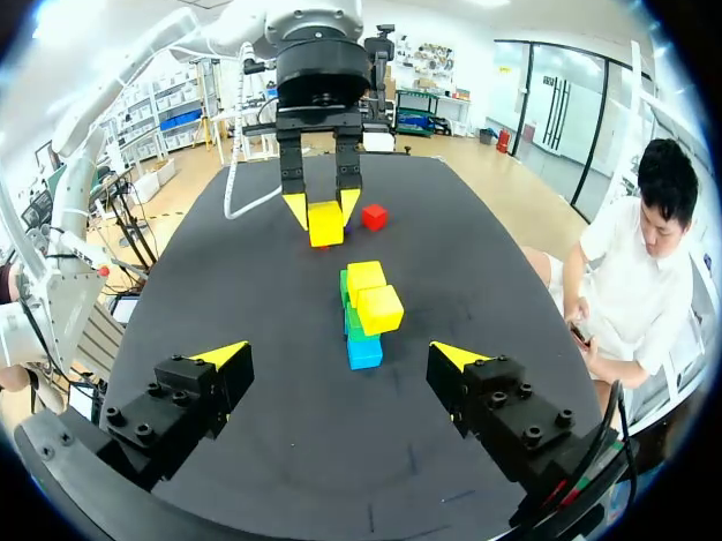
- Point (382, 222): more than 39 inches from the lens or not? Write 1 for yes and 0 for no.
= 0
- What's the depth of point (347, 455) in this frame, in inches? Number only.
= 7.0
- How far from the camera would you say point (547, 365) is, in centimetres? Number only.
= 23.5
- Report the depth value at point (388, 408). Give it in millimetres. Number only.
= 213
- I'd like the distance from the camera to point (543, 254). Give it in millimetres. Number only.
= 635
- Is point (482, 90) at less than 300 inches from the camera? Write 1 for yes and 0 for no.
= 1
